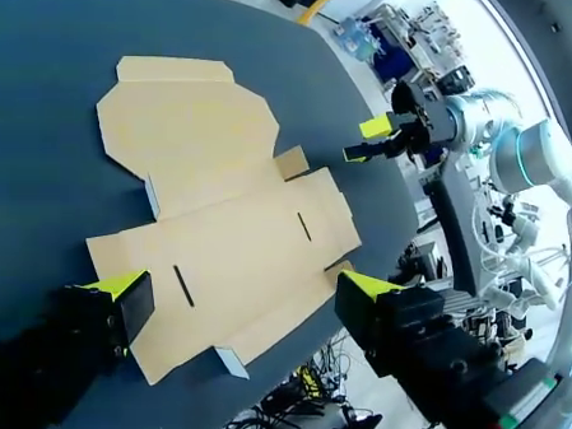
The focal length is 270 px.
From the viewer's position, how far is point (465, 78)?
118.57 inches

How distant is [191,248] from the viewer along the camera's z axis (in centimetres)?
25.9

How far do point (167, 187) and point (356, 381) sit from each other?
1.749 m

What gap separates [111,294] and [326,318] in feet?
1.083

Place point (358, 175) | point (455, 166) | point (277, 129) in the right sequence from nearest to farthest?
point (277, 129) → point (358, 175) → point (455, 166)

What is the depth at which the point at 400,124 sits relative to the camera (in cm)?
32.1

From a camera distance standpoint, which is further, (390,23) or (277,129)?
(390,23)

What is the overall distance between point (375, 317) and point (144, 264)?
209 millimetres

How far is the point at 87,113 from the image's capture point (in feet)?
0.696

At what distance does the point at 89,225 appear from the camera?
195mm

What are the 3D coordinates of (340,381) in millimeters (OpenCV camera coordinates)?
(343, 958, 1305)

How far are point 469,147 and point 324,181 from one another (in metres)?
0.277

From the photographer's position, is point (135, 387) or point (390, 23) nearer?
point (135, 387)

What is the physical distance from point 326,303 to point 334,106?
42.5cm

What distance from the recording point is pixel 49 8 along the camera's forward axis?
0.178m

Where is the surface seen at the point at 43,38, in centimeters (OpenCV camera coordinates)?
(-29.9, -21.3, 17.6)

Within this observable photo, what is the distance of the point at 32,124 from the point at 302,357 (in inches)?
16.19

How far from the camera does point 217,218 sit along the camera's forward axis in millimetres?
290

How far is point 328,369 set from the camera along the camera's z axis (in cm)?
130.2

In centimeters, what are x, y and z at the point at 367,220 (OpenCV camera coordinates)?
(15.7, 1.5, 50.2)

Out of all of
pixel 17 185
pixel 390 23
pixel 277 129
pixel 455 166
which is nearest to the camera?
pixel 17 185

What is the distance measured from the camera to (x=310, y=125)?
47.4 centimetres
